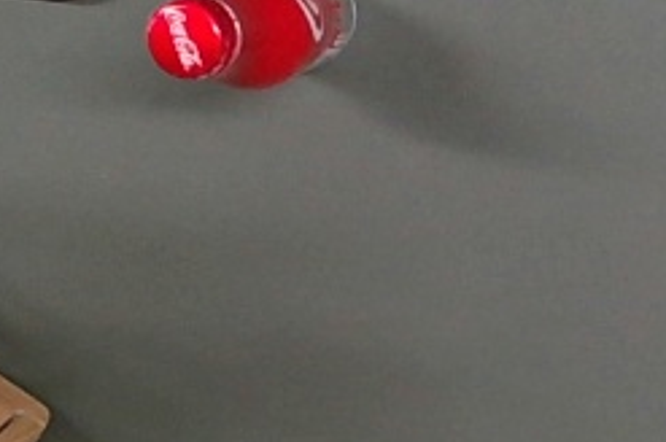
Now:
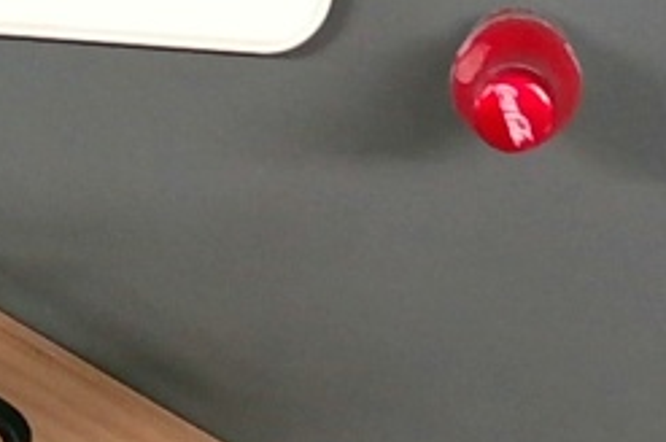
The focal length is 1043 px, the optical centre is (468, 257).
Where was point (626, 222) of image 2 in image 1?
[413, 184]
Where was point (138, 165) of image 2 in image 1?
out of view
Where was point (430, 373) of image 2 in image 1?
[221, 327]
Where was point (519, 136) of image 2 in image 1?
[191, 61]
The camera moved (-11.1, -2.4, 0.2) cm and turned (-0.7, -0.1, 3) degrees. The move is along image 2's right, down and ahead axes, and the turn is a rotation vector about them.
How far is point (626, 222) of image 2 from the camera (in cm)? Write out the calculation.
In image 1: (413, 184)
Lens distortion: small
Corrected for the turn = (413, 184) rotated by (0.7, 0.1, -3) degrees = (411, 174)
Shift in x = 411 - 626 = -215 px
Pixels from centre = 411 - 468 = -57 px
Depth = (focal length * move right - pixels from centre * move ahead) / shift = (1043 * (-11.1) - (-57) * 0.2) / (-215) = (-11577.3 - (-11.4)) / (-215) = -11565.9 / (-215) = 53.8 cm
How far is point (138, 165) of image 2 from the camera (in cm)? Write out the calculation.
In image 1: out of view, so can't triangulate
Depth ~ 53.3 cm
